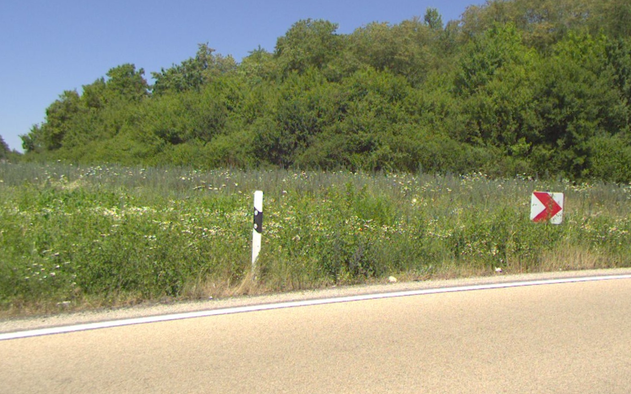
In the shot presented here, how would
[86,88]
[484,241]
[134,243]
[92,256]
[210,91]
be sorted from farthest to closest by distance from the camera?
1. [86,88]
2. [210,91]
3. [484,241]
4. [134,243]
5. [92,256]

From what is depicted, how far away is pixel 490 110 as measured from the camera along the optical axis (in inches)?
1622

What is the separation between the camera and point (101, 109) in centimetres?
6350

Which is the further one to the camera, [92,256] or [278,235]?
[278,235]

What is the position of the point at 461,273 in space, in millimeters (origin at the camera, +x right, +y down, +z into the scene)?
(1957, 982, 7350)

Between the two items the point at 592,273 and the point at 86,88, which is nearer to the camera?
the point at 592,273

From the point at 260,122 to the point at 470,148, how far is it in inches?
714

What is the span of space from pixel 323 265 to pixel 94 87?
73.4m

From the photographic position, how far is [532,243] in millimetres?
8662

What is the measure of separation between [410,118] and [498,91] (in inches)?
279

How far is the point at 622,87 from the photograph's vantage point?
3980 cm

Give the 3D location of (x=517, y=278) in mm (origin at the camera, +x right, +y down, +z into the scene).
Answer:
(2586, 995, 7034)

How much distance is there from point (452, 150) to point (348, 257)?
35816 millimetres

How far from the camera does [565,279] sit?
7057mm

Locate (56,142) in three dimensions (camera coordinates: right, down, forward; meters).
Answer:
(-34.04, -6.85, 70.44)

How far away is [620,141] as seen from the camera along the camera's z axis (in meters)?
37.3

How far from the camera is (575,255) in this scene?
8.67 m

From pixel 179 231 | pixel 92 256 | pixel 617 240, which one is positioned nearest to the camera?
pixel 92 256

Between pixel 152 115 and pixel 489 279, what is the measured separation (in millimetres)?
53251

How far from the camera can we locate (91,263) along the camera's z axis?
240 inches

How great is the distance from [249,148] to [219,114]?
7767mm

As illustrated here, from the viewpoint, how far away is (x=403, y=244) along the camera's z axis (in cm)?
794

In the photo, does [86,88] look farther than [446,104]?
Yes
